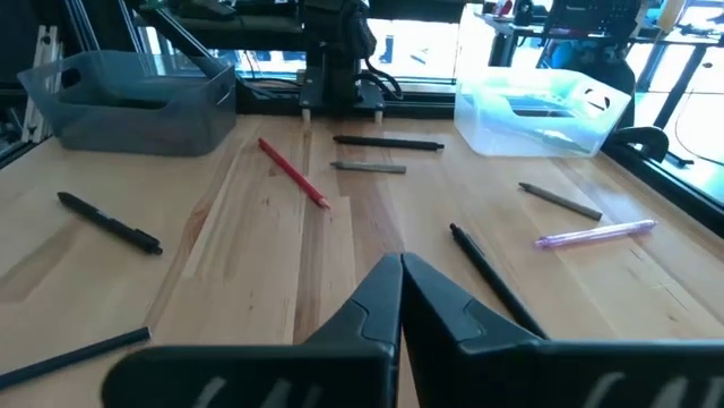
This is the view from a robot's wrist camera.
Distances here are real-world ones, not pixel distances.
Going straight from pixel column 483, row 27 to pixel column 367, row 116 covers 2460 millimeters.
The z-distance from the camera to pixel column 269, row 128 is 507 millimeters.
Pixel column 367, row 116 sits 557 millimeters from the camera.
